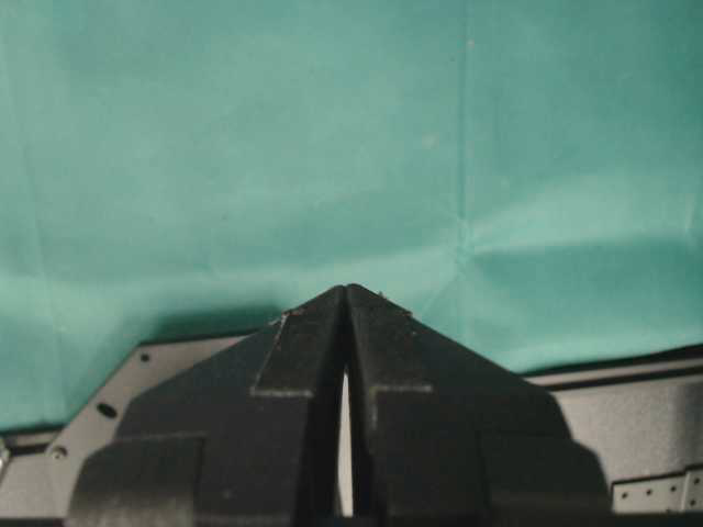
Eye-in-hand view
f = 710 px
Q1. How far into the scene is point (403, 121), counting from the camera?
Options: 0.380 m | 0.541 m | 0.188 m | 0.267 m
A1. 0.380 m

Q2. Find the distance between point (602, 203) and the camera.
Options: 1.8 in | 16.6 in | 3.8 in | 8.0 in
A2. 16.6 in

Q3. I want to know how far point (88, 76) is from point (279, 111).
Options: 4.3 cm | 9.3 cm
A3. 9.3 cm

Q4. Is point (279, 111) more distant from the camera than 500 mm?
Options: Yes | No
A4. No

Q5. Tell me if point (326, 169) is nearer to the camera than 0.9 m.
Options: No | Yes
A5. Yes

